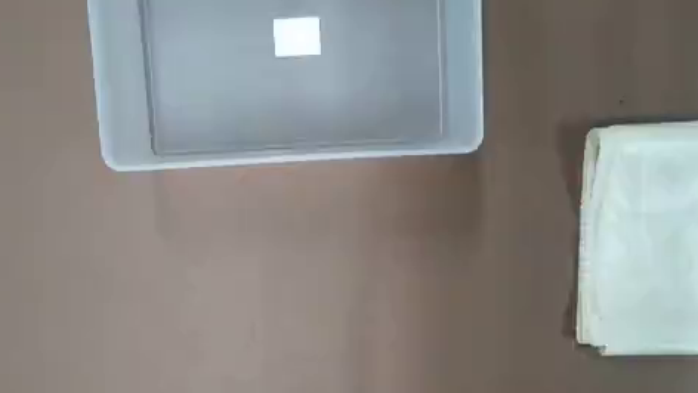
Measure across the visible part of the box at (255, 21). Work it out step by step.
Actual size ~ 32.7 cm
Edge pixels: (91, 24), (480, 18)
Size in the image = sqrt((480 - 91)**2 + (24 - 18)**2) = 389 px
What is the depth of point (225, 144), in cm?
58.5
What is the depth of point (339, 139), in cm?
58.3
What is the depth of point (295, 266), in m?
0.60
